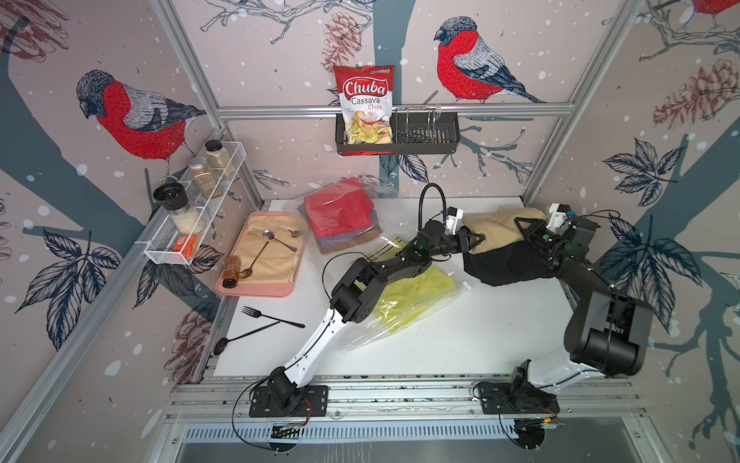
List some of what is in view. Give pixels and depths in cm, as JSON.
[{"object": "clear plastic vacuum bag", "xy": [337, 214], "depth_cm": 105.9}, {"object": "metal spoon on tray", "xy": [270, 236], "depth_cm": 109.5}, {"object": "red folded garment", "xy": [342, 206], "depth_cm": 107.6}, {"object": "pink tray", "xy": [266, 260], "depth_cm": 103.3}, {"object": "black wire basket", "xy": [416, 130], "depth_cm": 109.4}, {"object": "tan cloth on tray", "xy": [271, 245], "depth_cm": 107.8}]
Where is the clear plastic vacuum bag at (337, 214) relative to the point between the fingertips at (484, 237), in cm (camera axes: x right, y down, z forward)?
-49.3, -7.8, 16.1
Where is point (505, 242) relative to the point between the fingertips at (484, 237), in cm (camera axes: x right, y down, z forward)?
6.2, 1.5, -1.1
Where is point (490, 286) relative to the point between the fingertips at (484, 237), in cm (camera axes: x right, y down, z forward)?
3.8, 16.9, 4.9
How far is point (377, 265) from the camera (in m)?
0.691
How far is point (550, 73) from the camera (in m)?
0.890
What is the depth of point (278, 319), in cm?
89.5
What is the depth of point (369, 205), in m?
1.094
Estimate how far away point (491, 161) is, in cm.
116.4
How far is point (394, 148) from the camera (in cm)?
92.4
